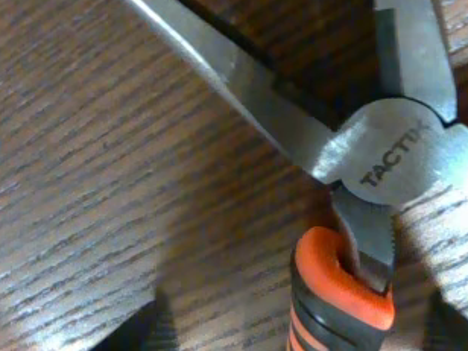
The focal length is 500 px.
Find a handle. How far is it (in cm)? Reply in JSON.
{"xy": [341, 315], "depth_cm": 7.5}
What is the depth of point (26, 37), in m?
0.08
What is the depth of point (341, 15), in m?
0.07
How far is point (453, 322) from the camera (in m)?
0.08
